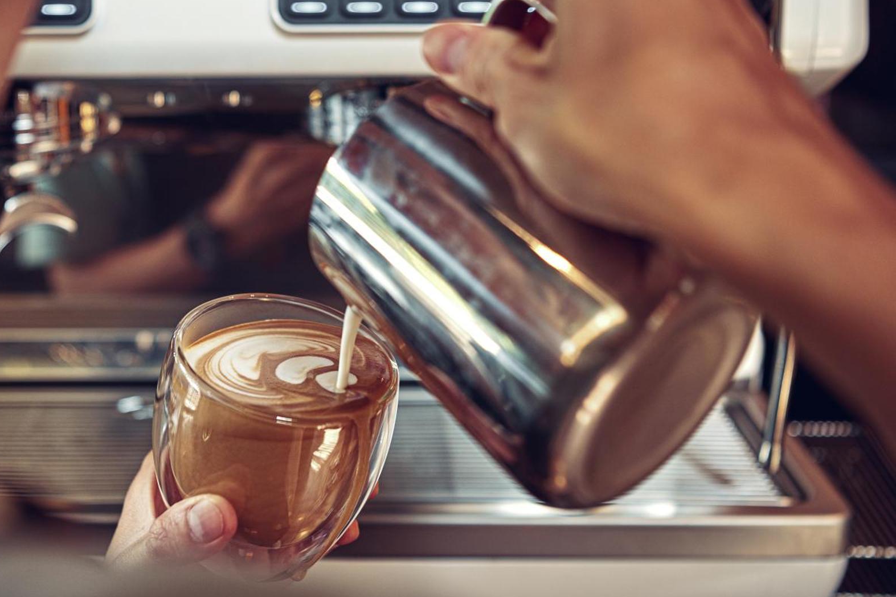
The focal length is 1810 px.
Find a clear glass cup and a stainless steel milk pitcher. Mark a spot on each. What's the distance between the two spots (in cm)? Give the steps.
Clear glass cup: at (265, 449), depth ≈ 57.1 cm
Stainless steel milk pitcher: at (520, 297), depth ≈ 50.2 cm
Gap in the image plane ≈ 8.9 cm
Depth gap = 57.1 - 50.2 = 6.9 cm
Total distance = √(gap in the image plane² + depth gap²) = √(8.9² + 6.9²) = 11.3 cm
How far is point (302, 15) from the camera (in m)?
0.70
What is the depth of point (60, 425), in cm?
81.7
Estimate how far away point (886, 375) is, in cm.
44.9
